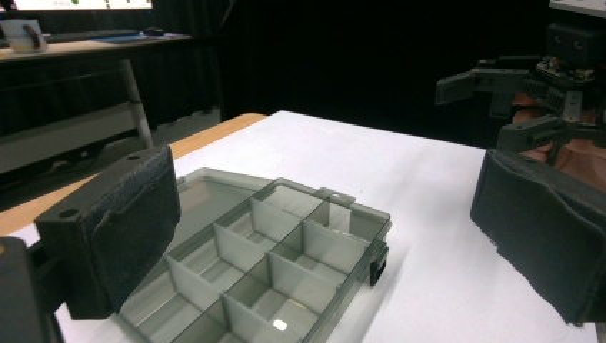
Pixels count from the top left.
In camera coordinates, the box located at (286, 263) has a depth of 9.3 inches.
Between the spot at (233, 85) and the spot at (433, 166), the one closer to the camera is the spot at (433, 166).
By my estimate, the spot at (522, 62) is 11.5 inches from the camera.
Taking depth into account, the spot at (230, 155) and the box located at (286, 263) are 11.8 inches apart.
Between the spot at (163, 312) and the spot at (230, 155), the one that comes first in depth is the spot at (163, 312).
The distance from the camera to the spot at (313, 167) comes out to 17.9 inches.
